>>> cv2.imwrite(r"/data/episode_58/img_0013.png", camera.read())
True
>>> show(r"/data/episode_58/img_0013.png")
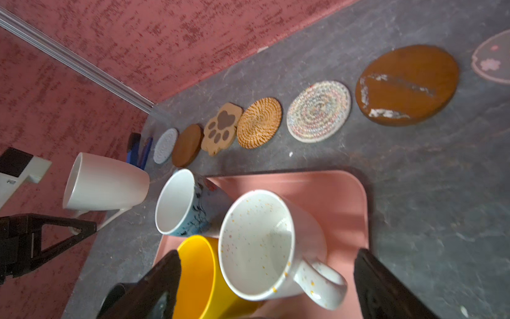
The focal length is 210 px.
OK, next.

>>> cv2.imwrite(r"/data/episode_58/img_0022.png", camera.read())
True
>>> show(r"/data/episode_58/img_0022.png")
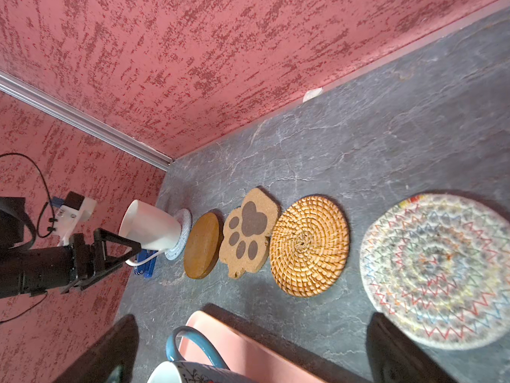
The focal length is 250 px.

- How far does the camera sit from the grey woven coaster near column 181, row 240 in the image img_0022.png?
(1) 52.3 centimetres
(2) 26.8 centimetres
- (1)
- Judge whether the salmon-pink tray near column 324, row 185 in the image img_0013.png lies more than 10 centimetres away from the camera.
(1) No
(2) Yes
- (2)
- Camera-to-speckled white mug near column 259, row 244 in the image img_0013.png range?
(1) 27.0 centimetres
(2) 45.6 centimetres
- (1)
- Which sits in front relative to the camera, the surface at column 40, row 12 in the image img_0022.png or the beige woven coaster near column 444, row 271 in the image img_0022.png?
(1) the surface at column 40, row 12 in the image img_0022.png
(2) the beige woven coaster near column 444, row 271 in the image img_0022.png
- (2)
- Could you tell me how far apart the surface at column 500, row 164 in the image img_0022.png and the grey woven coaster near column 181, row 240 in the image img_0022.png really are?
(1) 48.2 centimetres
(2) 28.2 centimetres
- (1)
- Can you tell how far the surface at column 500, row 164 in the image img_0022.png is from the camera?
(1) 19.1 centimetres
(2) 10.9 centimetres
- (1)
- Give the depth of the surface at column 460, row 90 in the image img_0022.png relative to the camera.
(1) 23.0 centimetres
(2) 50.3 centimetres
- (1)
